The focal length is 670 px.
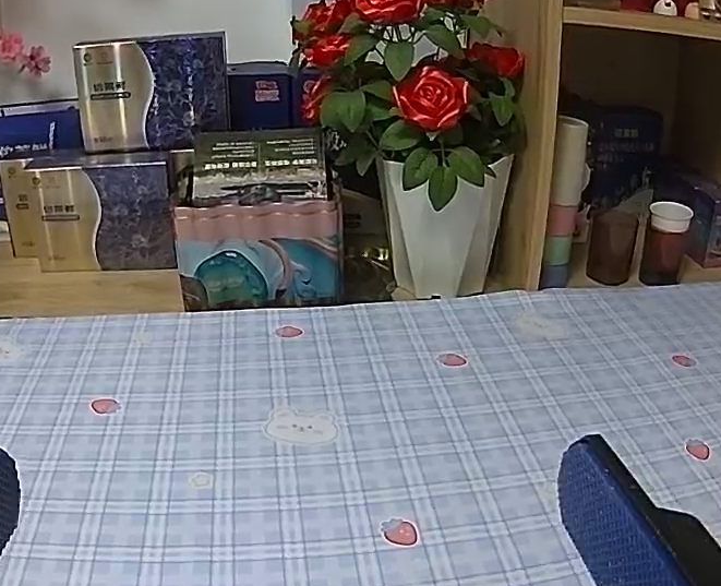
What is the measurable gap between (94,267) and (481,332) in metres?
0.558

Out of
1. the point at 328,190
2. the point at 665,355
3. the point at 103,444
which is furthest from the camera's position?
the point at 328,190

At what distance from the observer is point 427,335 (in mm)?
742

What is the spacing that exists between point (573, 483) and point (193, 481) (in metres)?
0.458

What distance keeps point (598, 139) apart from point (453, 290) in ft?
1.368

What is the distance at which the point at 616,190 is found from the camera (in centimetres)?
109.3

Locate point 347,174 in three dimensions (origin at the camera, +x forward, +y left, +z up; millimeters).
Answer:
(1016, 19, 181)

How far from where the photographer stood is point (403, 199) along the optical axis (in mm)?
807

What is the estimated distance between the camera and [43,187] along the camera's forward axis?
0.867 metres

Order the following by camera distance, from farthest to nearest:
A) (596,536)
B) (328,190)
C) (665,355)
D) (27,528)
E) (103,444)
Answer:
(328,190) > (665,355) > (103,444) > (27,528) > (596,536)

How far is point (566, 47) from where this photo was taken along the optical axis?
1042mm

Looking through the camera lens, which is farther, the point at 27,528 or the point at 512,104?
the point at 512,104

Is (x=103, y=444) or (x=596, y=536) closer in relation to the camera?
(x=596, y=536)

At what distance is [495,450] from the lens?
569 mm

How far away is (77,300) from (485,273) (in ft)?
1.799

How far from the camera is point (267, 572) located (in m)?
0.442

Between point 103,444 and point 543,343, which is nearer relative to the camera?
point 103,444

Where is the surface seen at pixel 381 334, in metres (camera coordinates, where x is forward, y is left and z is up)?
(0.743, -0.023, -0.046)

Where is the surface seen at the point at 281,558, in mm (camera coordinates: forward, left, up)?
(454, 52, -191)

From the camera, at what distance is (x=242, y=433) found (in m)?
0.580

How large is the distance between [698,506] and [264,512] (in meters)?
0.357

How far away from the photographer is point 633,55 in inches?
41.52

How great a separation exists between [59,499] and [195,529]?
119 millimetres
